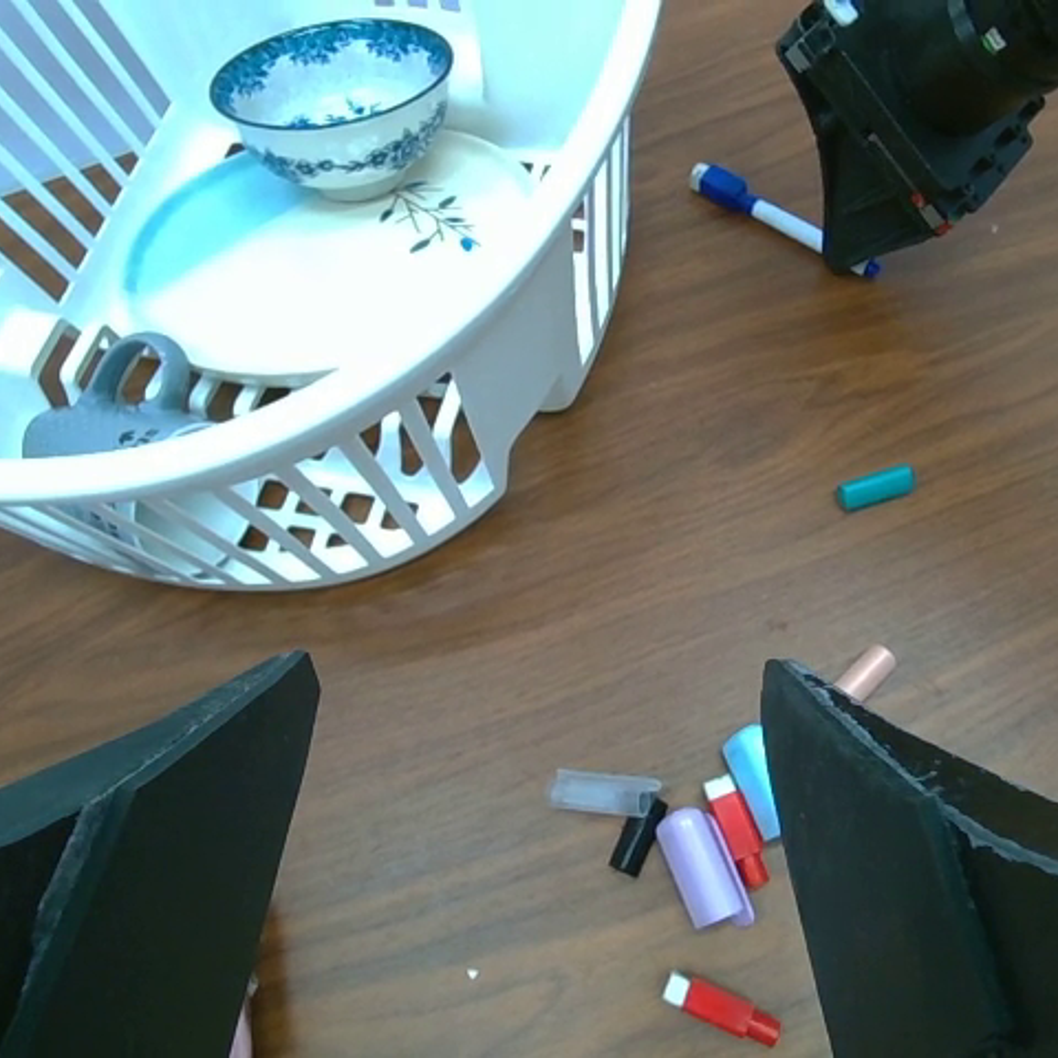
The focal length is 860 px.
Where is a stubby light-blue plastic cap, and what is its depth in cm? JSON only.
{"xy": [741, 750], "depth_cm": 32.2}
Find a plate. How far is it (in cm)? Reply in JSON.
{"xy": [283, 285], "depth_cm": 41.7}
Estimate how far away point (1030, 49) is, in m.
0.27
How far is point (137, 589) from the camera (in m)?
0.40
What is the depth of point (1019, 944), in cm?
6.3
